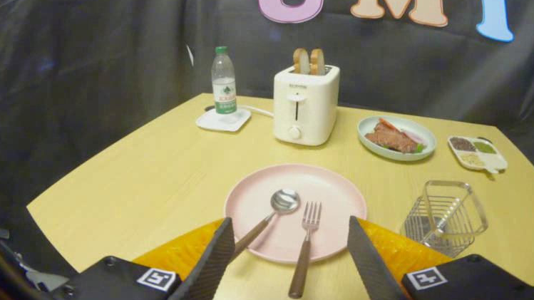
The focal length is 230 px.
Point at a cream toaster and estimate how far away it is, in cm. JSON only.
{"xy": [306, 93], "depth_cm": 45.9}
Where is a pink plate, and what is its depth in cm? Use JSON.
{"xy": [322, 187], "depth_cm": 38.5}
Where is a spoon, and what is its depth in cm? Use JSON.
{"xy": [284, 200], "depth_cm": 34.9}
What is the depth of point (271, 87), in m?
0.918
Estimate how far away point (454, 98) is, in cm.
71.9
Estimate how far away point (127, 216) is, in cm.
28.6
